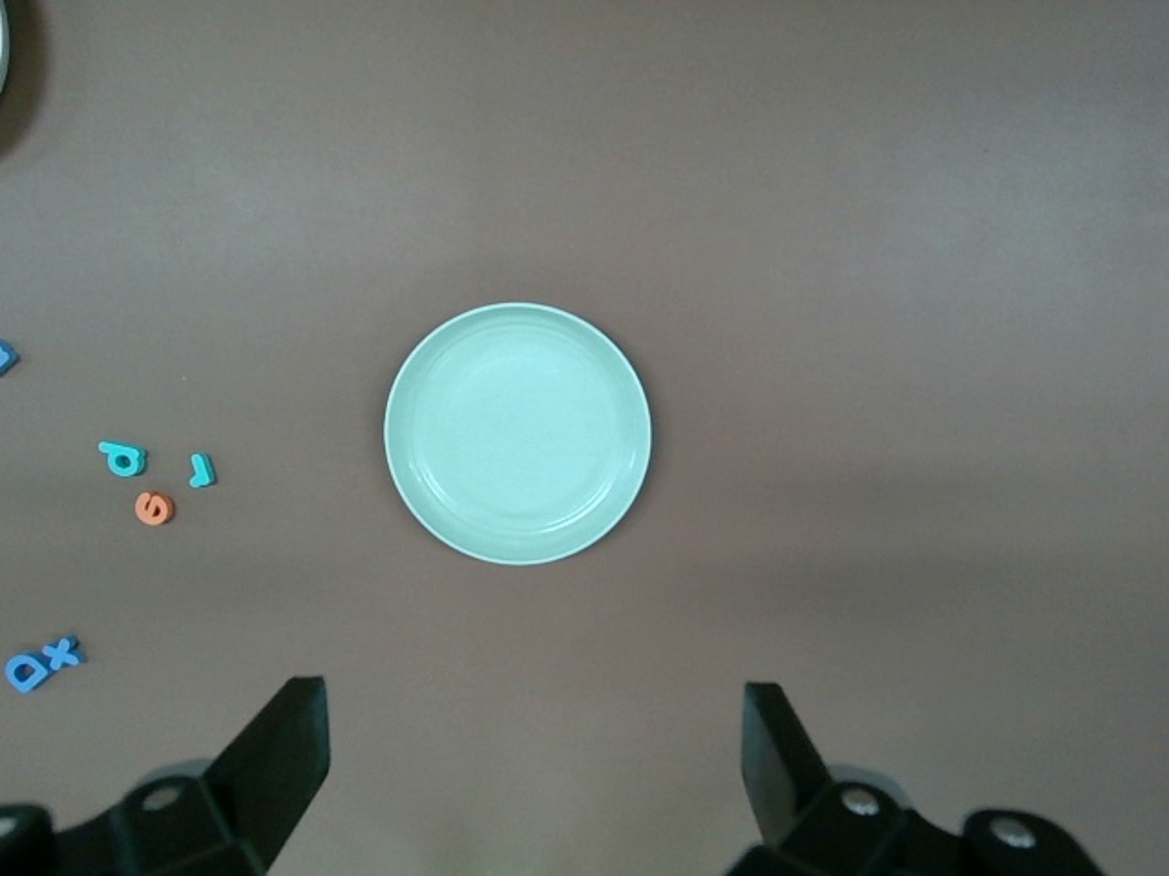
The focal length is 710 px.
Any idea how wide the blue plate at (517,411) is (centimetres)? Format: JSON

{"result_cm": 19.8}

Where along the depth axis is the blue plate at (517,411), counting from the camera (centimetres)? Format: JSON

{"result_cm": 54.6}

